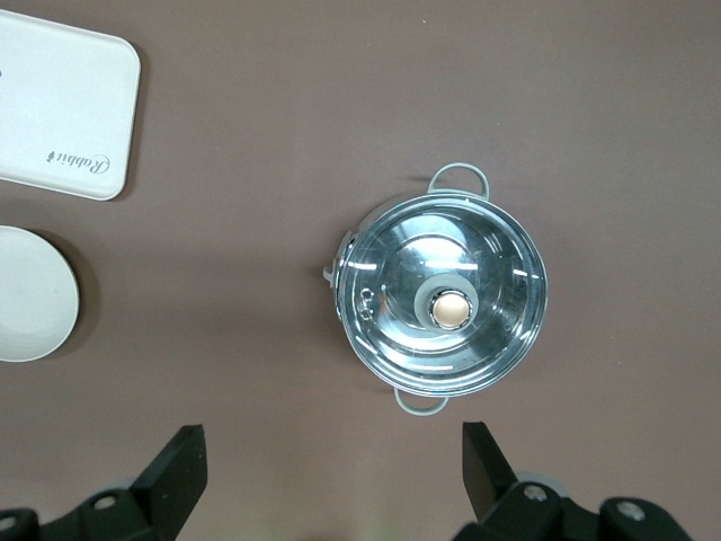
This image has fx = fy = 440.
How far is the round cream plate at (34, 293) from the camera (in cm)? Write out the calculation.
True span ≈ 17.8 cm
Edges: (39, 236), (39, 357)
Span in pixels = 357 - 236 = 121 px
Distance = focal length · true span / span in pixels = 440 · 17.8 / 121 = 64.7 cm
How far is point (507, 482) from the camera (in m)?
0.11
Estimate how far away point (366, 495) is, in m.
0.69
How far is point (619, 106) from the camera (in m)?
0.59
